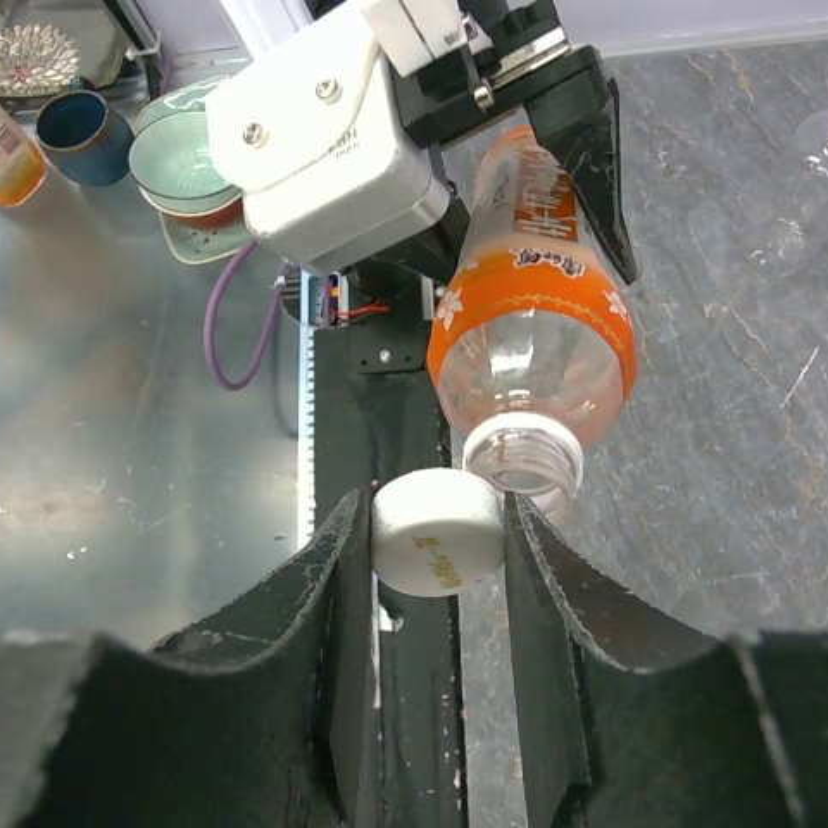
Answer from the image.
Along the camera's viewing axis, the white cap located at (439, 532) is 13.2cm out.
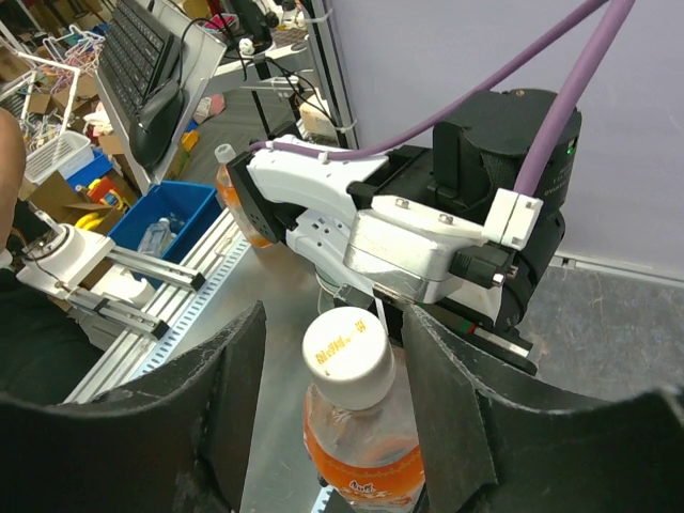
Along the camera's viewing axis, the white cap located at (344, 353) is 13.5cm out.
